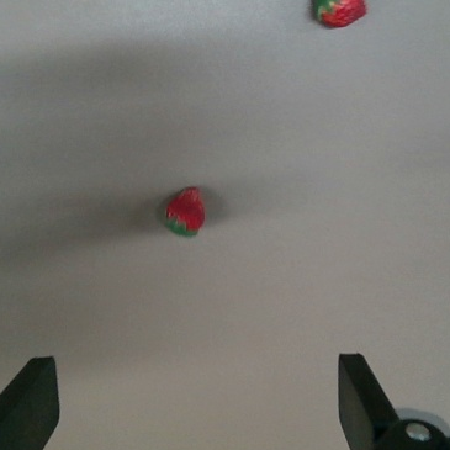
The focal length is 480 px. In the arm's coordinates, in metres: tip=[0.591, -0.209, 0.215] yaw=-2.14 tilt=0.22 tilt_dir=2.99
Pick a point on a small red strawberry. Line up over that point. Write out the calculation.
Small red strawberry: at (186, 208)
Going straight down, the gripper lands at: (187, 177)
Gap right in the picture: about -0.002 m
Gap up in the picture: about -0.018 m
Picture right, in the arm's axes = (cos(yaw), sin(yaw)) = (cos(-2.14), sin(-2.14)) = (-0.539, -0.842)
Picture up, in the arm's axes = (-sin(yaw), cos(yaw)) = (0.842, -0.539)
Move = gap right * picture right + gap up * picture up = -0.002 * (-0.539, -0.842) + (-0.018) * (0.842, -0.539) = (-0.014, 0.011) m
Target = tip + move = (0.591, -0.209) + (-0.014, 0.011) = (0.577, -0.198) m
Distance to move = sqrt((-0.014)^2 + 0.011^2) = 0.018 m
Already lined up (within 0.02 m)? 0.018 < 0.02, so yes
